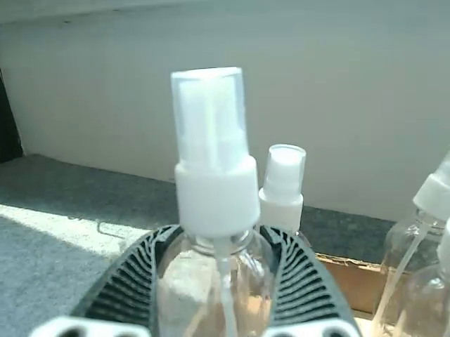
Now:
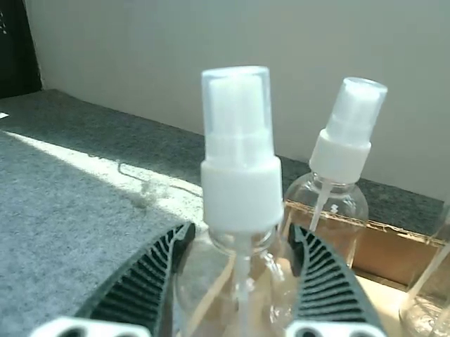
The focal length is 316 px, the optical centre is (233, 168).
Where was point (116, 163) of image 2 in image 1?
[95, 222]
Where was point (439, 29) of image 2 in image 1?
[374, 72]
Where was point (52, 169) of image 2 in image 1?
[32, 236]
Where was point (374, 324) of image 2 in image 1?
on the gripper
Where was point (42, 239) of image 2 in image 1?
[22, 310]
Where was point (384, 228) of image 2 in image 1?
[345, 262]
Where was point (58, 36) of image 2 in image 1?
[34, 103]
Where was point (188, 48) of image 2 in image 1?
[157, 106]
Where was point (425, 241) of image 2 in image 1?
[380, 270]
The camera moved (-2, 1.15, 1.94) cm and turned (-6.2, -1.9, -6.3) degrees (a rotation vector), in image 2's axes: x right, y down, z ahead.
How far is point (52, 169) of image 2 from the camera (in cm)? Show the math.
Same point in image 1: (32, 236)
Lens distortion: small
Corrected for the turn = (32, 236) rotated by (6.2, 1.9, 6.3) degrees = (45, 179)
Disparity in y = 179 - 169 = 10 px
Pixels from centre = 179 - 168 = 11 px
Depth = (focal length * move down - pixels from centre * move ahead) / disparity = (316 * 1.15 - 11 * 1.94) / 10 = (363.4 - 21.34) / 10 = 342.06 / 10 = 34.2 cm
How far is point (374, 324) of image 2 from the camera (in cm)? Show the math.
Same point in image 1: it moves with the camera, so can't triangulate
Estimated depth: about 7.5 cm
